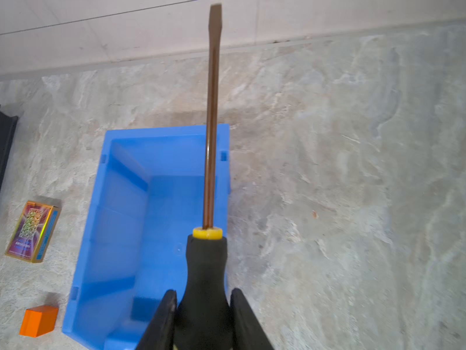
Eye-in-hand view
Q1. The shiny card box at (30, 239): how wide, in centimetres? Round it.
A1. 7 centimetres, roughly.

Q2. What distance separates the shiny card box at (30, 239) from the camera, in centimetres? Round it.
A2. 34 centimetres.

